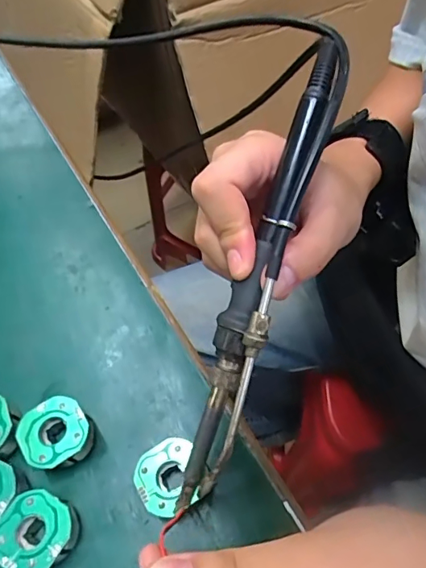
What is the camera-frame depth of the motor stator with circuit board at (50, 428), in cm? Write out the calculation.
Edge pixels: (15, 432), (94, 432)
Real size across the view ≈ 3.8 cm
Size in pixels = 94 - 15 = 79 px
Focal length ≈ 470 px
Depth = focal length · real size / size in pixels = 470 · 3.8 / 79 = 22.6 cm
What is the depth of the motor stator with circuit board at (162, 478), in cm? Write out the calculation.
Edge pixels: (171, 437), (152, 515)
Real size across the view ≈ 3.8 cm
Size in pixels = √((171 - 152)² + (515 - 437)²) = 80 px
Depth = focal length · real size / size in pixels = 470 · 3.8 / 80 = 22.3 cm
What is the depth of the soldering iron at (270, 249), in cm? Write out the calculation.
Edge pixels: (332, 40), (185, 510)
Real size across the view ≈ 20.7 cm
Size in pixels = √((332 - 185)² + (510 - 40)²) = 492 px
Depth = focal length · real size / size in pixels = 470 · 20.7 / 492 = 19.8 cm
